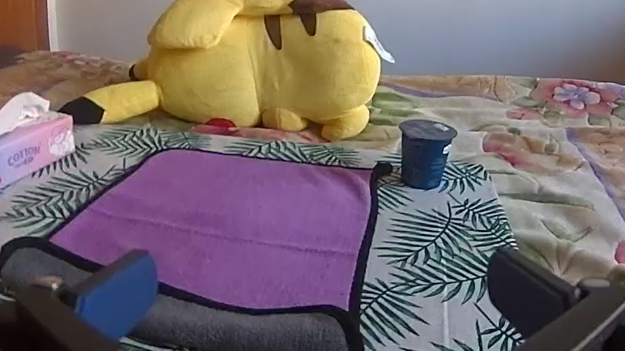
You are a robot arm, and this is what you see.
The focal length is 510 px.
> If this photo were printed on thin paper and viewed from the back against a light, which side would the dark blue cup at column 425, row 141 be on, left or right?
Left
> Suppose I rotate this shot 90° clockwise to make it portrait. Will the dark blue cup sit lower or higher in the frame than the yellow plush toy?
Lower
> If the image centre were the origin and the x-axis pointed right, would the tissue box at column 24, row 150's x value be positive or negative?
Negative
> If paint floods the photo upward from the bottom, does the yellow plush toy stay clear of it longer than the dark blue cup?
Yes
